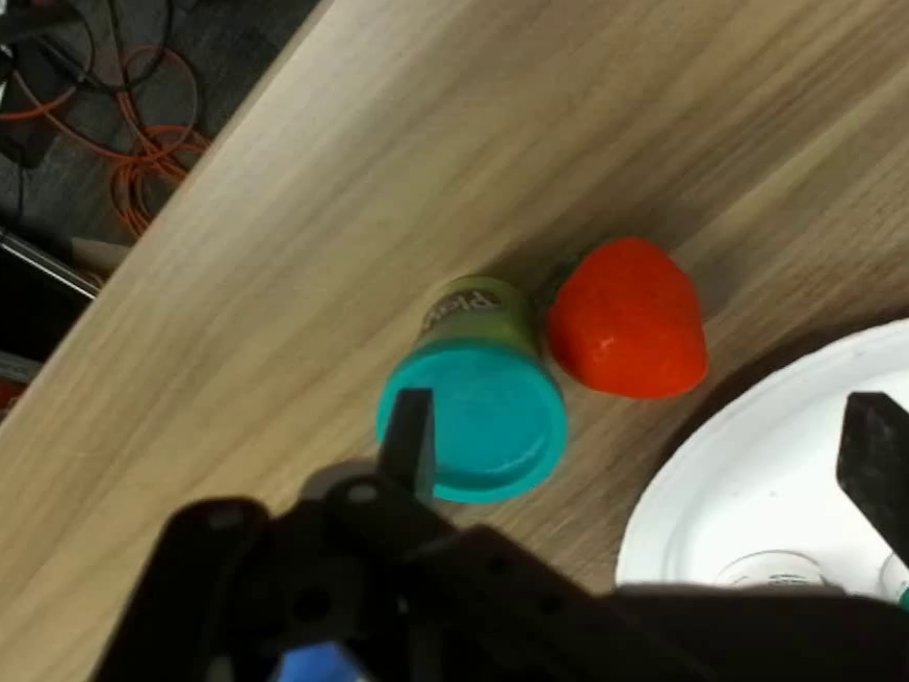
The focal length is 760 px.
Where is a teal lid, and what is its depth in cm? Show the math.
Location: (499, 413)
Edges: (410, 354), (540, 481)
Size in the image = √((540 − 410)² + (481 − 354)²) = 182 px
True size ≈ 5.0 cm
Distance from the camera = focal length × true size ÷ size in the image = 760 × 5.0 ÷ 182 = 20.9 cm
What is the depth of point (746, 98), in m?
0.211
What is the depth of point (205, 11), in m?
1.216
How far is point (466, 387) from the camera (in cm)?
19.9
